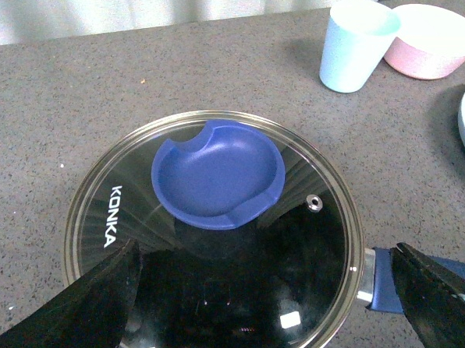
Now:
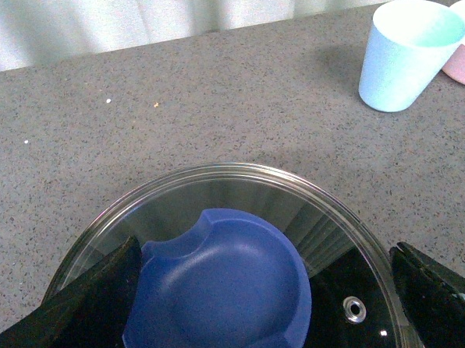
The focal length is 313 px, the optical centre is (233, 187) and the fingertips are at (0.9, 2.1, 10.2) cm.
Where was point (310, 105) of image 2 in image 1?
[279, 85]
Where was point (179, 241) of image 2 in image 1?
[190, 142]
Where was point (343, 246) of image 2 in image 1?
[305, 171]
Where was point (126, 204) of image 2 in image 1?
[135, 138]
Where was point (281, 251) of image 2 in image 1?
[264, 146]
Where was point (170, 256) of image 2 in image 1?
[184, 150]
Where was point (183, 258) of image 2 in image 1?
[194, 152]
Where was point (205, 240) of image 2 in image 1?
[209, 140]
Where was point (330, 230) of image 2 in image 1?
[296, 161]
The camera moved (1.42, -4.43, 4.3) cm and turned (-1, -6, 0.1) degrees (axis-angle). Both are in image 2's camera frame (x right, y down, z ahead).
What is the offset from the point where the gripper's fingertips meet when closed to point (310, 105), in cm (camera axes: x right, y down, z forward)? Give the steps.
Same point in image 1: (279, 85)
Lens distortion: small
Corrected for the turn = (279, 85) rotated by (1, 6, -0.1) degrees = (313, 77)
Disparity in y = 77 - 105 = -28 px
Pixels from centre = 77 - 187 = -110 px
Depth = (focal length * move down - pixels from centre * move ahead) / disparity = (313 * (-4.43) - (-110) * 4.3) / (-28) = (-1386.59 - (-473)) / (-28) = -913.59 / (-28) = 32.6 cm
Right of the camera = (x - centre x) * depth / focal length = (310 - 233) * 32.6 / 313 = 8.0 cm
Down from the camera = (y - centre y) * depth / focal length = (105 - 187) * 32.6 / 313 = -8.5 cm
From the fingertips = (right, down, depth) - fingertips = (8.0, -8.5, 32.6) - (0.9, 2.1, 10.2) = (7.1, -10.6, 22.4) cm
Is that point where the fingertips would close? no
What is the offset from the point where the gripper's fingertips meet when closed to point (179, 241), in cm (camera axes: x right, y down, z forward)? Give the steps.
Same point in image 1: (190, 142)
Lens distortion: small
Corrected for the turn = (190, 142) rotated by (1, 6, -0.1) degrees = (223, 137)
Disparity in y = 137 - 241 = -104 px
Pixels from centre = 137 - 187 = -50 px
Depth = (focal length * move down - pixels from centre * move ahead) / disparity = (313 * (-4.43) - (-50) * 4.3) / (-104) = (-1386.59 - (-215)) / (-104) = -1171.59 / (-104) = 11.3 cm
Right of the camera = (x - centre x) * depth / focal length = (179 - 233) * 11.3 / 313 = -1.9 cm
Down from the camera = (y - centre y) * depth / focal length = (241 - 187) * 11.3 / 313 = 1.9 cm
From the fingertips = (right, down, depth) - fingertips = (-1.9, 1.9, 11.3) - (0.9, 2.1, 10.2) = (-2.8, -0.2, 1.1) cm
Is that point where the fingertips would close? maybe
